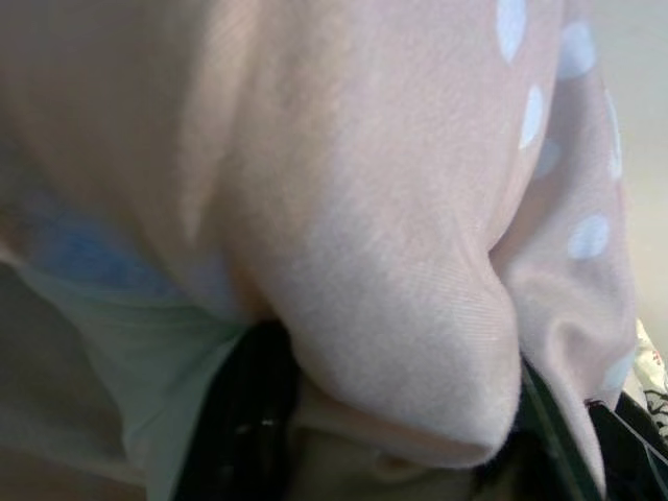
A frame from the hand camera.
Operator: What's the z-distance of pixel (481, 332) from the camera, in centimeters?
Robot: 6.4 centimeters
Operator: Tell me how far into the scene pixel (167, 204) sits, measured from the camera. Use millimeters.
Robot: 63 millimeters
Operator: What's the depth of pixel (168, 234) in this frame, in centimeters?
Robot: 6.7 centimeters
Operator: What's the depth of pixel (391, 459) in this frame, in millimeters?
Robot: 68 millimeters
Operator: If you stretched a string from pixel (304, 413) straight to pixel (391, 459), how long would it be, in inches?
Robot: 0.6 inches
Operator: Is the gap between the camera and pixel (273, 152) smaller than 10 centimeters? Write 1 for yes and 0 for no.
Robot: 1
